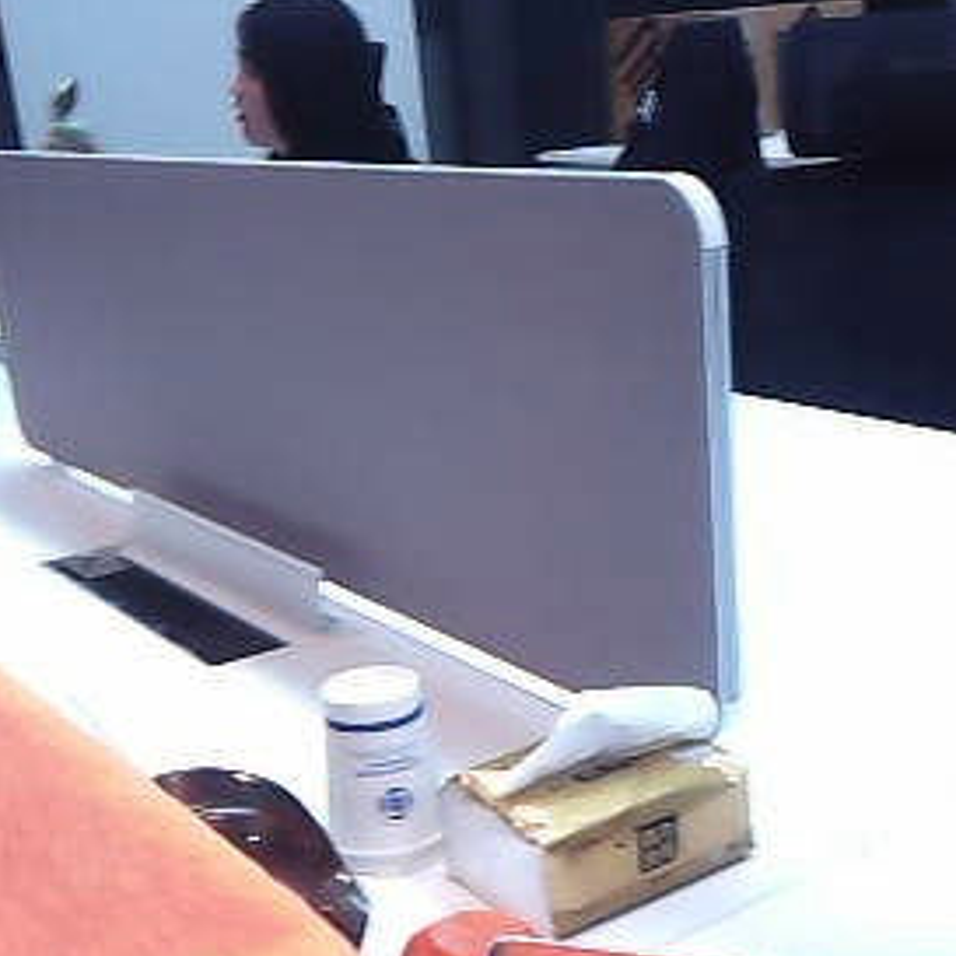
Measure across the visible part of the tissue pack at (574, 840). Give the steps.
Physical size ≈ 16.0 cm
Opposite edges: (448, 846), (752, 833)
Size in the image = sqrt((752 - 448)^2 + (846 - 833)^2) = 304 px
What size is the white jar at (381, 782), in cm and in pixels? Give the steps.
Physical size ≈ 11.0 cm
Opposite edges: (372, 666), (388, 868)
Size in the image = sqrt((388 - 372)^2 + (868 - 666)^2) = 203 px
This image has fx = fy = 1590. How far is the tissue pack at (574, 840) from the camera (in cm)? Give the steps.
Distance from the camera = focal length * physical size / size in the image = 1590 * 16.0 / 304 = 83.7 cm
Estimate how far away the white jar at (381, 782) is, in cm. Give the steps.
Distance from the camera = focal length * physical size / size in the image = 1590 * 11.0 / 203 = 86.2 cm
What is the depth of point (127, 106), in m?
4.68
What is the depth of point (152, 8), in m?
4.64
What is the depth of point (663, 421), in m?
0.87
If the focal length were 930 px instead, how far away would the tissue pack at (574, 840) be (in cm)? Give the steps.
Distance from the camera = focal length * physical size / size in the image = 930 * 16.0 / 304 = 48.9 cm
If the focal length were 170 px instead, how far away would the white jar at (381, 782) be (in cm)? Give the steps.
Distance from the camera = focal length * physical size / size in the image = 170 * 11.0 / 203 = 9.2 cm
